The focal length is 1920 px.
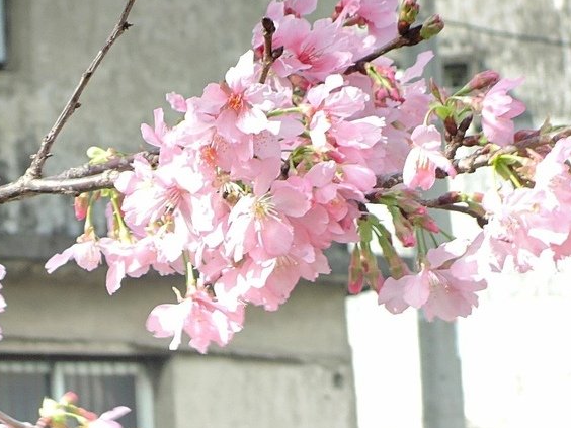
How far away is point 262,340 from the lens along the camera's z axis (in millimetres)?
10249

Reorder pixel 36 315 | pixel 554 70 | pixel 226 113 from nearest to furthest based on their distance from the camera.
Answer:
pixel 226 113 < pixel 36 315 < pixel 554 70

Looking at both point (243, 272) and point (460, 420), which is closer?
point (243, 272)

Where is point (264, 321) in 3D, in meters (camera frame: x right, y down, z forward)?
(-0.11, 0.57, 10.25)

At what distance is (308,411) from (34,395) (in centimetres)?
166

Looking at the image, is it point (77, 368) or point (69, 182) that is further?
point (77, 368)

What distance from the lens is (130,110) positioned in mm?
10012

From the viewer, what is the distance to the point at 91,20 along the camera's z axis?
9968 mm

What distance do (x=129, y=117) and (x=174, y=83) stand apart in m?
0.37

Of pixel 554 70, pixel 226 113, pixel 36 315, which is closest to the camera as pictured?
pixel 226 113

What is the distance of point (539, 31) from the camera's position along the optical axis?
18.8m

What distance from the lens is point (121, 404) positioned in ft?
31.4

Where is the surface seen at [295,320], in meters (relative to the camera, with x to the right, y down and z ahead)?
(0.05, 0.58, 10.42)

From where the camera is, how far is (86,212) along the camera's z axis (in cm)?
338

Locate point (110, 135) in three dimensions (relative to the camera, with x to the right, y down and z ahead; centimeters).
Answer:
(-90, -41, 988)

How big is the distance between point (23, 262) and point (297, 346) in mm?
1791

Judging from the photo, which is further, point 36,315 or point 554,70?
point 554,70

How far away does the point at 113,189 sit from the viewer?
10.4 feet

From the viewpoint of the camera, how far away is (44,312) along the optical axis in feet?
30.8

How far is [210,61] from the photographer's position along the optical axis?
10371mm

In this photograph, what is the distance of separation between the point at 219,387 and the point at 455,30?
9267 millimetres

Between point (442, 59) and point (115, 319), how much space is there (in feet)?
29.6

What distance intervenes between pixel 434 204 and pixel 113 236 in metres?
0.68
